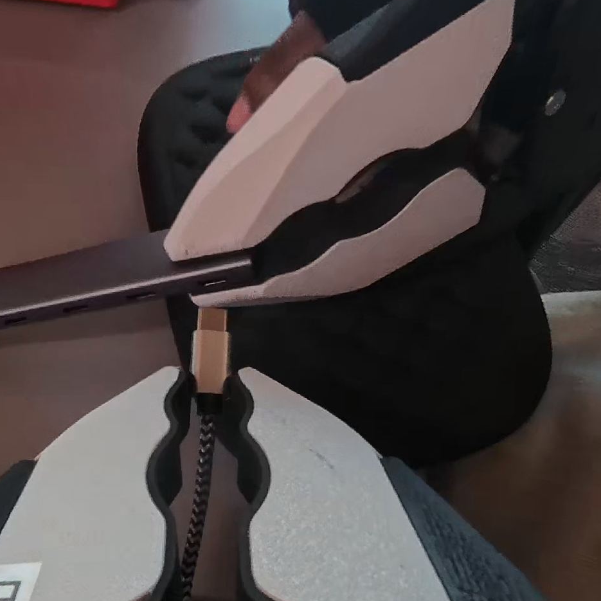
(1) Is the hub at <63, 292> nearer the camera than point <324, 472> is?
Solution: No
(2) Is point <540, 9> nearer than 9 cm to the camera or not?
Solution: No
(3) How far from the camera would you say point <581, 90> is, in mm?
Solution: 163 mm
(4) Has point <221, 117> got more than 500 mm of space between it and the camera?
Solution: No
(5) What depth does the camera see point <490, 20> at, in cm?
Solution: 13.6 cm
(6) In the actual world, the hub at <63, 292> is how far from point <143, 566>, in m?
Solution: 0.096 m
